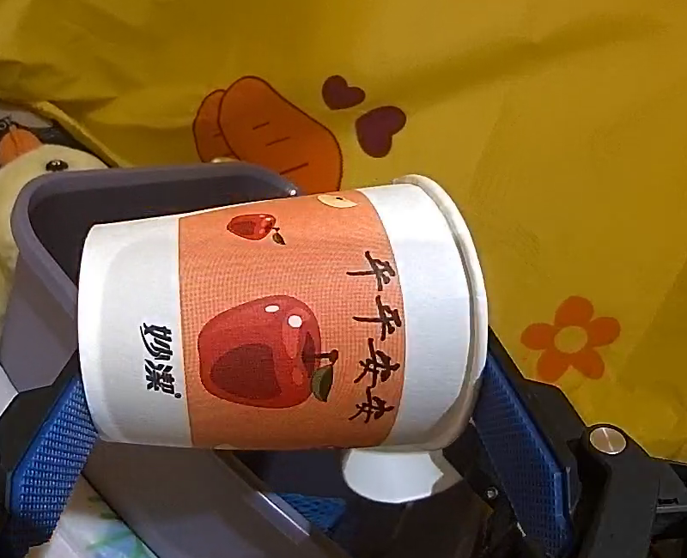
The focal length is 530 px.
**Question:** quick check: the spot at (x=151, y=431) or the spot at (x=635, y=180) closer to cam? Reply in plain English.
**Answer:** The spot at (x=151, y=431) is closer to the camera.

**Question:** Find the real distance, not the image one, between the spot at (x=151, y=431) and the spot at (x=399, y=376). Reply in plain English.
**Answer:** Just about 5.3cm.

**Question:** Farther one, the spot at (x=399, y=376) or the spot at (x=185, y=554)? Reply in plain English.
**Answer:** The spot at (x=185, y=554) lies farther out.

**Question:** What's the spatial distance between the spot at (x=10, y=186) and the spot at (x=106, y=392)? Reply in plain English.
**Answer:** Somewhere around 31.9cm.

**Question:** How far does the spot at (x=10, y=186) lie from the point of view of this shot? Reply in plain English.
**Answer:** Maybe 32.9cm.

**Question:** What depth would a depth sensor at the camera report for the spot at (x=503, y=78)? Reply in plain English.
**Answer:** I'd estimate 38.6cm.

